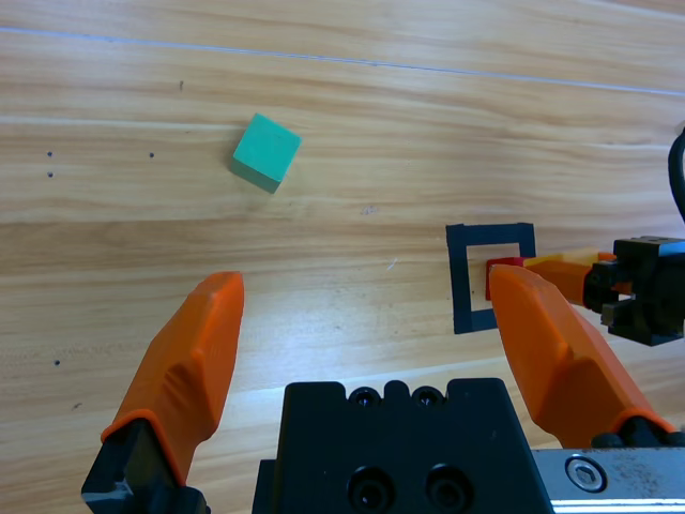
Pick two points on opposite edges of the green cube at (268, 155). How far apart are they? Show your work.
True size ~ 4.1 cm
Edges: (240, 139), (289, 167)
Size in the image = sqrt((289 - 240)**2 + (167 - 139)**2) = 56 px
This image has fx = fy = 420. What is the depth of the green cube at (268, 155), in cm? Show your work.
Depth = focal length * true size / size in the image = 420 * 4.1 / 56 = 30.7 cm
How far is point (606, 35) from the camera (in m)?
0.48
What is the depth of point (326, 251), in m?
0.36
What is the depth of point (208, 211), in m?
0.34
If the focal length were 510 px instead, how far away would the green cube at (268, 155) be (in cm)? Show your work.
Depth = focal length * true size / size in the image = 510 * 4.1 / 56 = 37.3 cm
